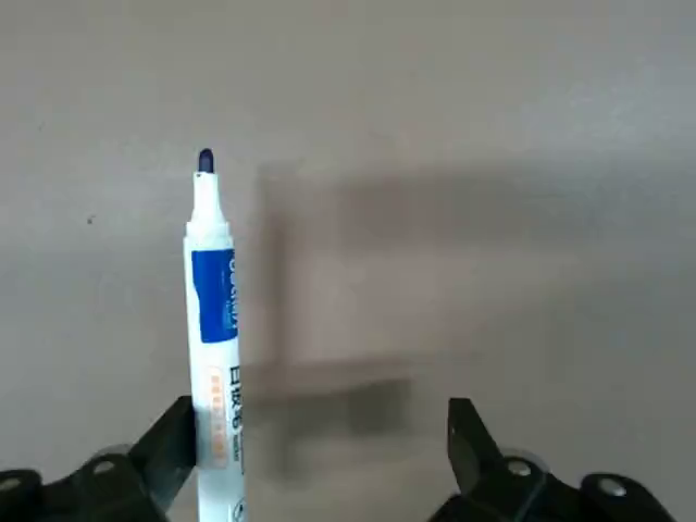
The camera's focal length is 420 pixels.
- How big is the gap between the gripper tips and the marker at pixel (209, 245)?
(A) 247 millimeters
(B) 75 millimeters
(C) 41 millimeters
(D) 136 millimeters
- B
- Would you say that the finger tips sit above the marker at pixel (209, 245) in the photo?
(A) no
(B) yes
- A
